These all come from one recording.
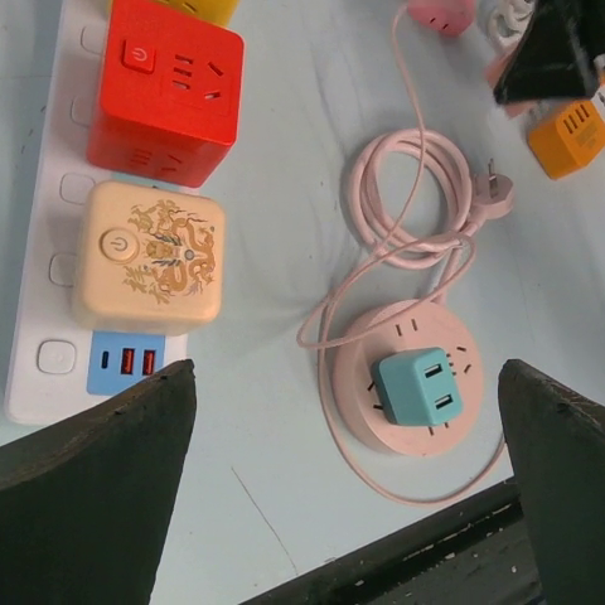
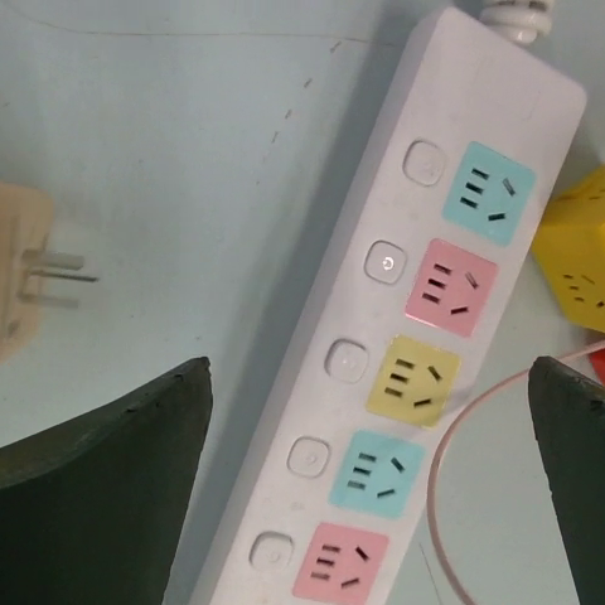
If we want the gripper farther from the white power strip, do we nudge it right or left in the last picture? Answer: left
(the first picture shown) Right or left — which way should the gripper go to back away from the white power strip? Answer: right
